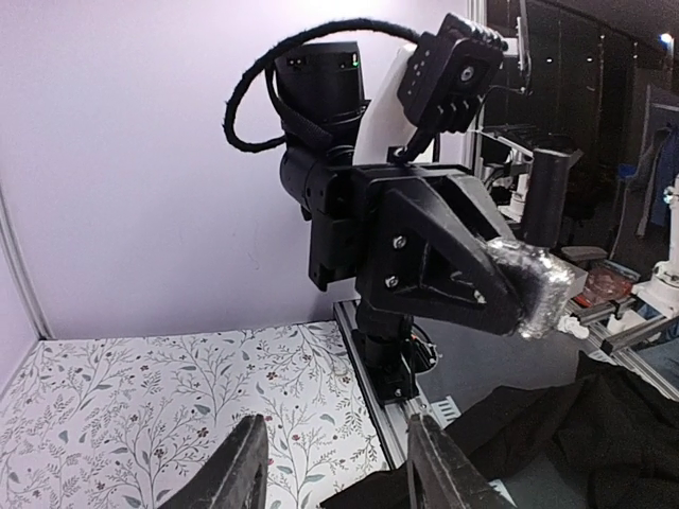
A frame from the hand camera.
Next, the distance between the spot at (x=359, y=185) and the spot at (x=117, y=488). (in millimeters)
510 millimeters
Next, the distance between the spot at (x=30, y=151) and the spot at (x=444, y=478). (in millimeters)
828 millimeters
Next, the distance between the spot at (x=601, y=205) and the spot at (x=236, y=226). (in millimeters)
3453 millimeters
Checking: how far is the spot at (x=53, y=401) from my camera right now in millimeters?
475 millimeters
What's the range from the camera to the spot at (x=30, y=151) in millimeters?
529 millimeters
